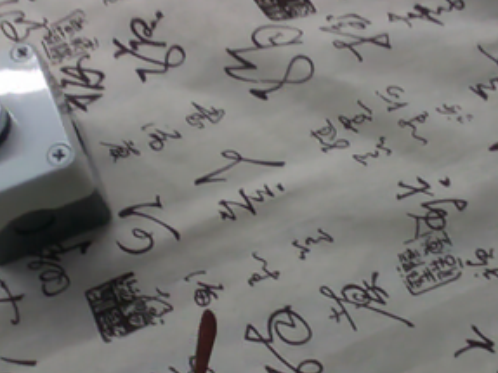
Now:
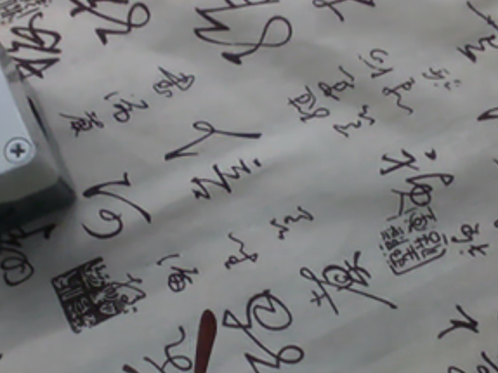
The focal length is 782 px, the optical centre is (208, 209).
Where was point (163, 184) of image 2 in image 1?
[193, 206]
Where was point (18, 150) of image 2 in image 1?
[59, 154]
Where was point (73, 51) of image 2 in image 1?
[115, 88]
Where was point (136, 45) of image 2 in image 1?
[171, 83]
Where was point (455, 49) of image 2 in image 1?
[467, 88]
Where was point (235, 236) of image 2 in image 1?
[258, 255]
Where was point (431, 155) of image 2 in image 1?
[445, 182]
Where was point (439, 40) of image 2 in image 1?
[452, 80]
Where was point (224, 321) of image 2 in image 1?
[246, 335]
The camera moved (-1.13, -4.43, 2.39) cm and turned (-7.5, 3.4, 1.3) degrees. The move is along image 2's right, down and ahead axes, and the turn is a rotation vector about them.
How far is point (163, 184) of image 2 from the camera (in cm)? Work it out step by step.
In image 1: (193, 206)
Lens distortion: small
With the camera's turn undone = (193, 206) rotated by (7.5, -3.4, -1.3) degrees = (145, 104)
Shift in y = 104 - 184 = -80 px
Pixels from centre = 104 - 209 = -105 px
Depth = (focal length * move down - pixels from centre * move ahead) / shift = (782 * (-4.43) - (-105) * 2.39) / (-80) = (-3464.26 - (-250.95)) / (-80) = -3213.31 / (-80) = 40.2 cm
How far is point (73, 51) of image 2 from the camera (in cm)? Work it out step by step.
In image 1: (115, 88)
Lens distortion: small
With the camera's turn undone = (115, 88) rotated by (7.5, -3.4, -1.3) degrees = (60, -18)
Shift in y = -18 - 51 = -69 px
Pixels from centre = -18 - 209 = -227 px
Depth = (focal length * move down - pixels from centre * move ahead) / shift = (782 * (-4.43) - (-227) * 2.39) / (-69) = (-3464.26 - (-542.53)) / (-69) = -2921.73 / (-69) = 42.3 cm
